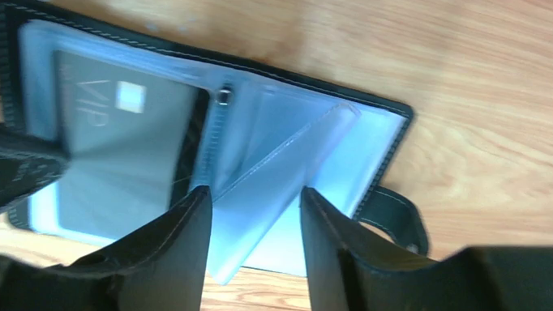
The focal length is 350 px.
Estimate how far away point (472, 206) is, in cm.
17.5
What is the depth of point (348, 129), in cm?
13.9
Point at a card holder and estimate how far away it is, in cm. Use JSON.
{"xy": [175, 116], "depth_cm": 12.8}
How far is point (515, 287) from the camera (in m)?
0.032
